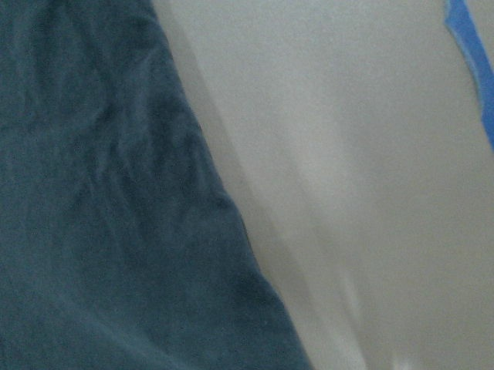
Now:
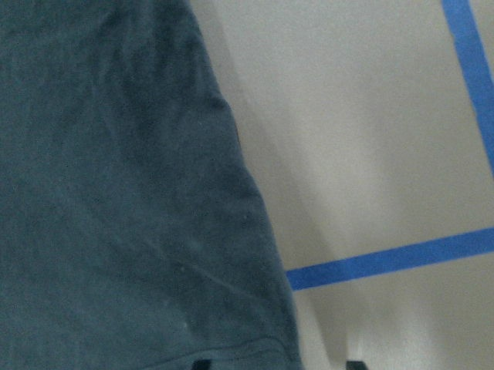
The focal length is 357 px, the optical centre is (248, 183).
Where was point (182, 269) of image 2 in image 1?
out of view
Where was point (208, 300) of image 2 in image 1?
out of view
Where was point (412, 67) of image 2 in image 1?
[451, 189]
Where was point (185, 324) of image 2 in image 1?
out of view
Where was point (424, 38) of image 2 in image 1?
[462, 158]
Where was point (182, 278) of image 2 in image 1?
out of view
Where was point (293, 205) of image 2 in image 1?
[329, 334]
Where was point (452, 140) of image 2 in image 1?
out of view
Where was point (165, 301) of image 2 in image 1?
out of view
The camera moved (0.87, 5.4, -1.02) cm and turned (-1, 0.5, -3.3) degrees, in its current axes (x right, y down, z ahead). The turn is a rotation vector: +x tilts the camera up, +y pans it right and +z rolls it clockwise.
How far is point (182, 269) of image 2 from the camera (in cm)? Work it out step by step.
Same point in image 1: out of view, so can't triangulate
Depth by eye: about 17.5 cm
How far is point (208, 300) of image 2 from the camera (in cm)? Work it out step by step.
Same point in image 1: out of view, so can't triangulate
Depth by eye: about 17.1 cm
